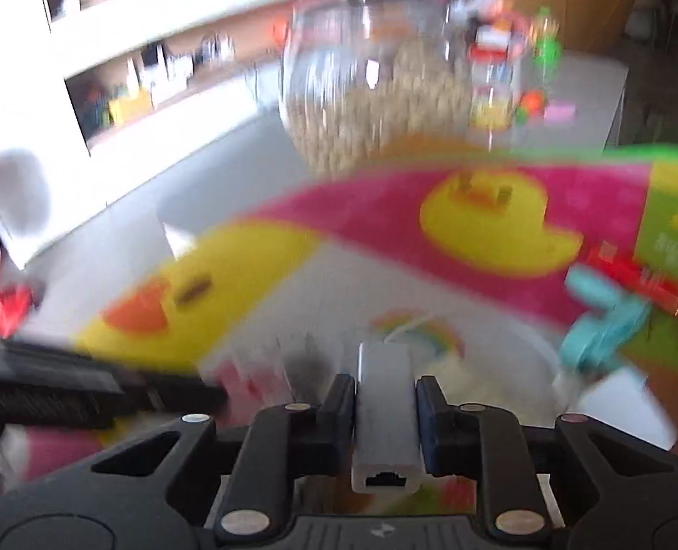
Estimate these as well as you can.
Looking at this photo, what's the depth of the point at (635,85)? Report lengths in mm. Close to 2001 millimetres.
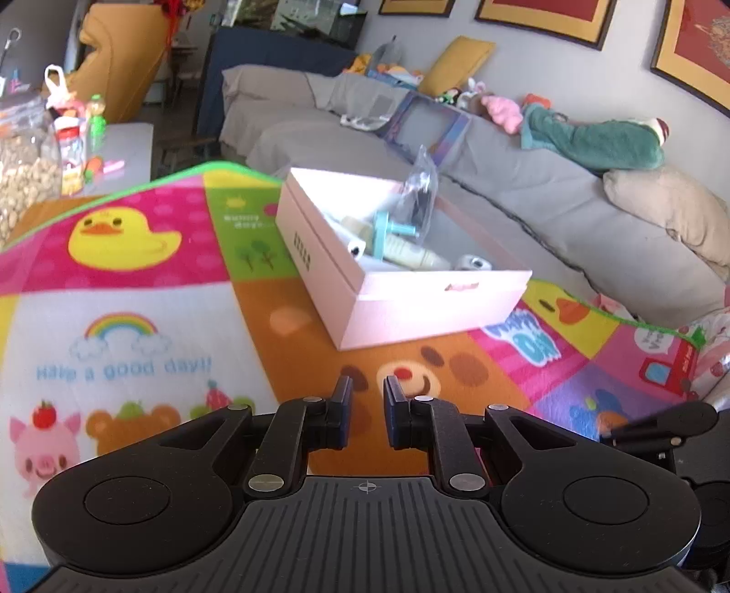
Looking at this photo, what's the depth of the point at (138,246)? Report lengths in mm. Close to 272 millimetres.
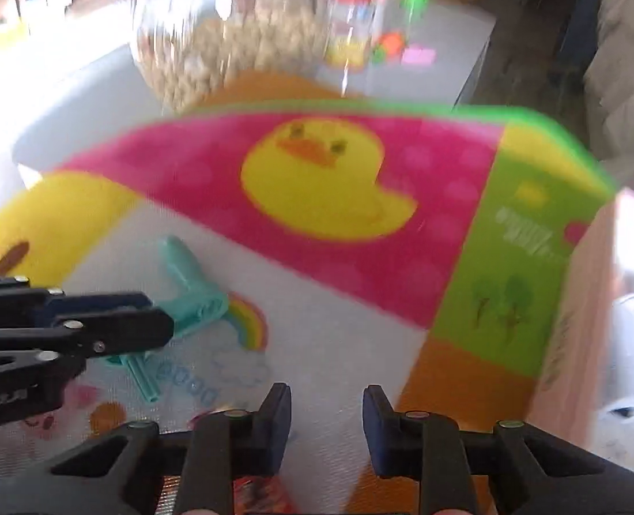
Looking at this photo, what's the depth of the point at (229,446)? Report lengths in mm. Close to 77 millimetres.
